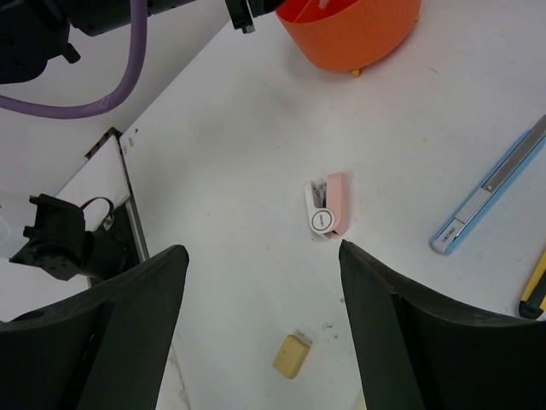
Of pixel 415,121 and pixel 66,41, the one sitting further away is pixel 415,121.
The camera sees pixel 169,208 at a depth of 502 millimetres.
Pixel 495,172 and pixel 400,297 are 248 millimetres apart.
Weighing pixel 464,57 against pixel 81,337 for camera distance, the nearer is pixel 81,337.
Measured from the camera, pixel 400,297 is 84 millimetres away.
